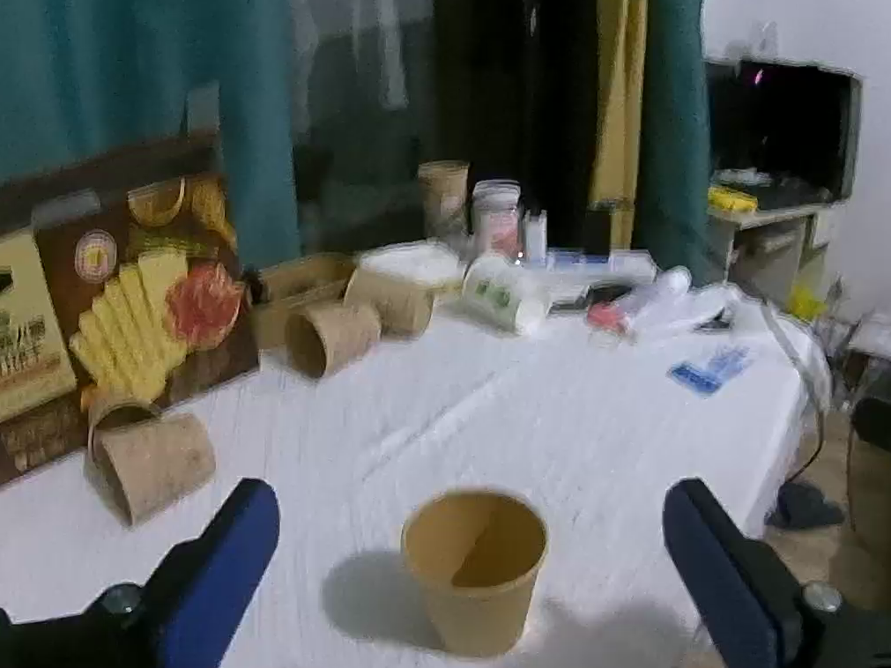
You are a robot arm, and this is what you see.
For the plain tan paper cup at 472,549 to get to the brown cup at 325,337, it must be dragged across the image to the left.
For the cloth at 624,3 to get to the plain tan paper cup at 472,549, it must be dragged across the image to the left.
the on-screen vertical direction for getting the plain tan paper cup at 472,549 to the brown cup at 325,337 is up
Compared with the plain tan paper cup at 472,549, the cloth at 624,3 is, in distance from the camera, farther.
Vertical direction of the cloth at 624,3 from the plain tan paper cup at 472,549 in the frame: up
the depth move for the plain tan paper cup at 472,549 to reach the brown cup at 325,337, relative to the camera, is farther
